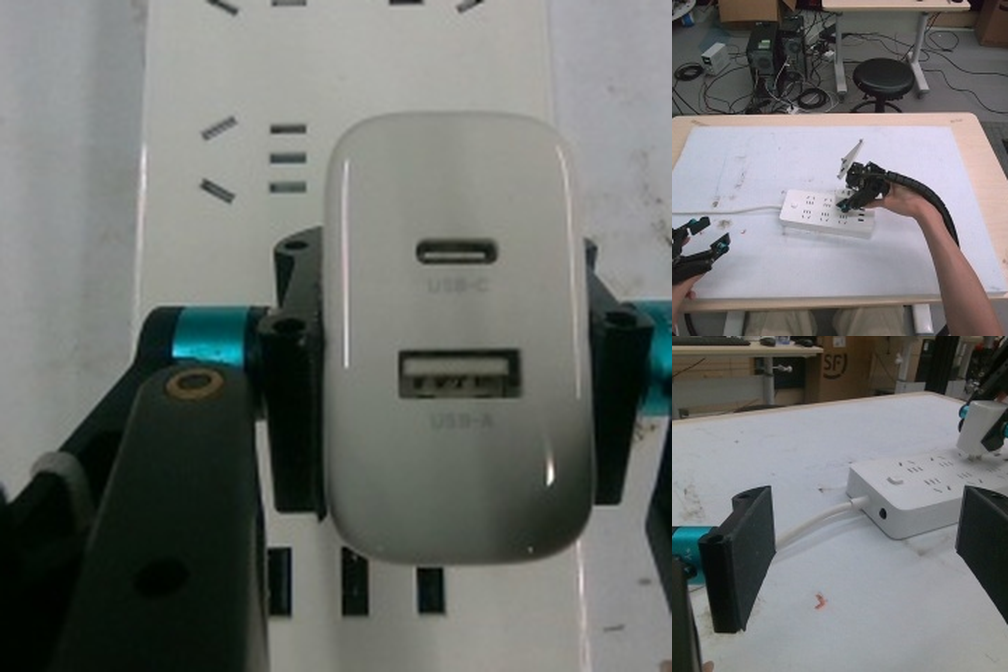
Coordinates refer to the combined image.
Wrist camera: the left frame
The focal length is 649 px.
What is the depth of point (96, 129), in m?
0.16
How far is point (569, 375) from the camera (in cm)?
8.3
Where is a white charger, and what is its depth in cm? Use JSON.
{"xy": [456, 340], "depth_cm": 8.4}
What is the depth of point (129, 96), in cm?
16.6
